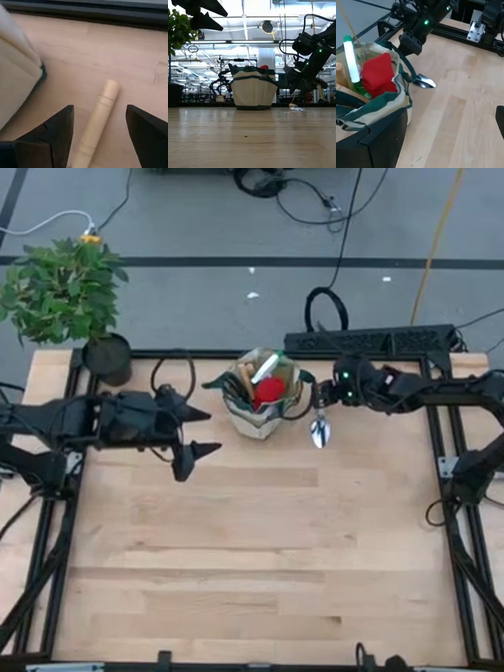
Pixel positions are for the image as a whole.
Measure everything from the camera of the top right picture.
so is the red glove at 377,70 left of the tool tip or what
Yes

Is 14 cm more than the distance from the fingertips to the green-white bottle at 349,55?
No

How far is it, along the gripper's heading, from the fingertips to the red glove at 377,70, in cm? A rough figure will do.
The red glove at 377,70: 16 cm.

